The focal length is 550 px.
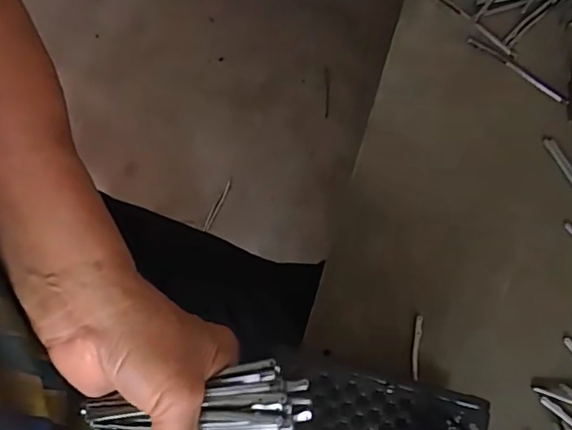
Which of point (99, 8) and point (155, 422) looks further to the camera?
point (99, 8)

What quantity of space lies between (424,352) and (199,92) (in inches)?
29.74

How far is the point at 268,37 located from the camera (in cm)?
106.8

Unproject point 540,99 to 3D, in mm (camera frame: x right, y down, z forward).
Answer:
(230, -104, 495)

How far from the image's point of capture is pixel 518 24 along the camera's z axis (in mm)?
517

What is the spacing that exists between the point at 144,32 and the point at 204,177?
319 mm

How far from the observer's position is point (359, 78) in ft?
3.515

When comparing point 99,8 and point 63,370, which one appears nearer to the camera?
point 63,370

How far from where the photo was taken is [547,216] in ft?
1.526

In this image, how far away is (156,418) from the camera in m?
0.267

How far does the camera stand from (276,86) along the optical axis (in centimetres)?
105.7

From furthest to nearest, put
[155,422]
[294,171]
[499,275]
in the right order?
[294,171]
[499,275]
[155,422]

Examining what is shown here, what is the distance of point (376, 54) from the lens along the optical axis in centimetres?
108.0

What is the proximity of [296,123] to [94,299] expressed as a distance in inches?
31.95

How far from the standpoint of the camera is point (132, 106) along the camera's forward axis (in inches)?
40.51

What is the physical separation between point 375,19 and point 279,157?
1.161 ft

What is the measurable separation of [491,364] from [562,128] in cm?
21.8

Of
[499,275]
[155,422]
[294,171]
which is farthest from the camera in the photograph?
[294,171]

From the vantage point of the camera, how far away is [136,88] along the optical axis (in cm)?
104.1

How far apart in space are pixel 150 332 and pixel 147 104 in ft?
2.742

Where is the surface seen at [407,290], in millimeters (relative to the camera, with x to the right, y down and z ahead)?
(99, 61, 447)

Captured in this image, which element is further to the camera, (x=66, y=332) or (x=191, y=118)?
(x=191, y=118)

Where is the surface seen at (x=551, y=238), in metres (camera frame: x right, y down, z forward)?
(0.223, 0.020, 0.461)
